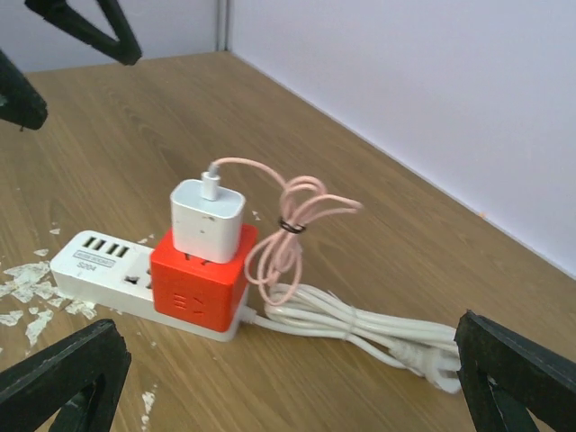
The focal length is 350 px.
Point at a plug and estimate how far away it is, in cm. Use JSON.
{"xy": [199, 292], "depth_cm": 23.4}
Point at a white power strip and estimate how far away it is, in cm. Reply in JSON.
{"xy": [101, 269], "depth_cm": 28.4}
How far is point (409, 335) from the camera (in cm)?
27.3
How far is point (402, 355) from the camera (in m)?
0.279
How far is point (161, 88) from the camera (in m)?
0.596
